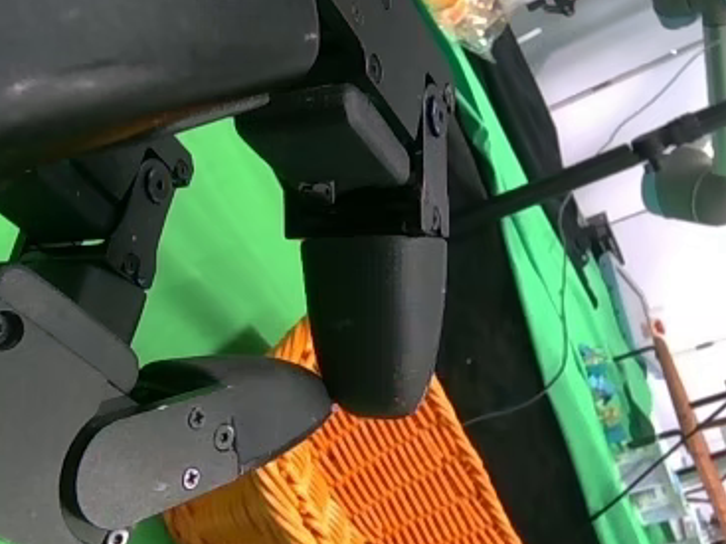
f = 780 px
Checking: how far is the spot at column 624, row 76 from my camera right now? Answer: The depth is 1.86 m.
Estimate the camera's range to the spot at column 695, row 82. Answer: It's about 1.83 m away.
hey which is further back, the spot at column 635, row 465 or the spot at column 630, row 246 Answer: The spot at column 630, row 246 is farther.
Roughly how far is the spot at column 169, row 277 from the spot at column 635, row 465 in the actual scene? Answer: Roughly 0.79 m in a straight line.
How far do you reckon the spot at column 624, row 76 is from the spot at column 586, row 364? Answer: Around 1.04 m, point to point.
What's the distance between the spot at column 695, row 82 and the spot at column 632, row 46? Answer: My estimate is 0.17 m.
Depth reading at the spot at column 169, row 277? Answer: 0.41 m, roughly.
